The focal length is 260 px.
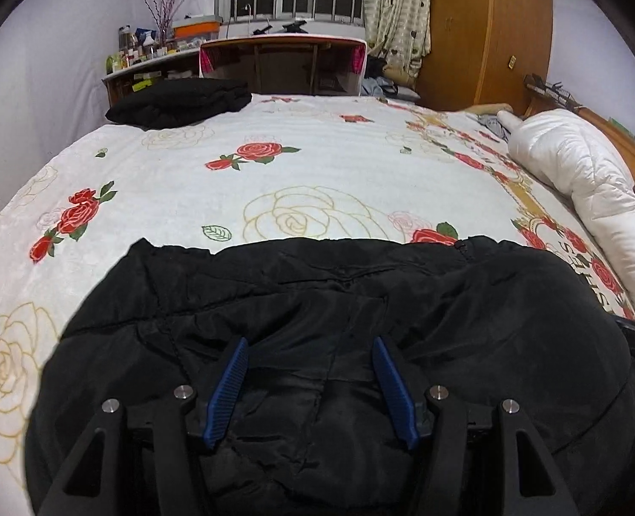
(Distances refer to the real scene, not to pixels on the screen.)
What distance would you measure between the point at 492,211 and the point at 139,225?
1.800 ft

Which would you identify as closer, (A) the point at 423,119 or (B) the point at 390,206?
(B) the point at 390,206

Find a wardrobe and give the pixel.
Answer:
(481, 39)

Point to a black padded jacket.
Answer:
(311,321)

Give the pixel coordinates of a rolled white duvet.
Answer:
[575, 171]

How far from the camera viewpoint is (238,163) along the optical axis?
0.407 m

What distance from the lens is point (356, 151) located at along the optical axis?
488mm

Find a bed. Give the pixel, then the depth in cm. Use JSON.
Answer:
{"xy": [311, 167], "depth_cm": 41.3}

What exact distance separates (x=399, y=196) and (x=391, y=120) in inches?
21.72

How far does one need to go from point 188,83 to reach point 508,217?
0.924 metres

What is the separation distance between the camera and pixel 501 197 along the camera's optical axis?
0.448 m

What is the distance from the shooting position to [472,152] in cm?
65.0

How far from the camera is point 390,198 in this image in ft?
1.203

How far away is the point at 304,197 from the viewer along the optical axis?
13.58 inches

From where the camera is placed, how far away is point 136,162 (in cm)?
39.6

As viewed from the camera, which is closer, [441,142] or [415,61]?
[441,142]

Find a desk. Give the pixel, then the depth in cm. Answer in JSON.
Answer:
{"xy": [281, 61], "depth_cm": 133.5}

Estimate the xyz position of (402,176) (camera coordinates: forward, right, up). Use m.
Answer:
(0.430, 0.150, 0.145)

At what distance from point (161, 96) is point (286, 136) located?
1.243 ft

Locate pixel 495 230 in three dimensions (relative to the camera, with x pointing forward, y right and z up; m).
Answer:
(0.349, 0.286, 0.048)

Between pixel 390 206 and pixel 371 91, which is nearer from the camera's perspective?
pixel 390 206

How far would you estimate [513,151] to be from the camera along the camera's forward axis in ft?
2.263
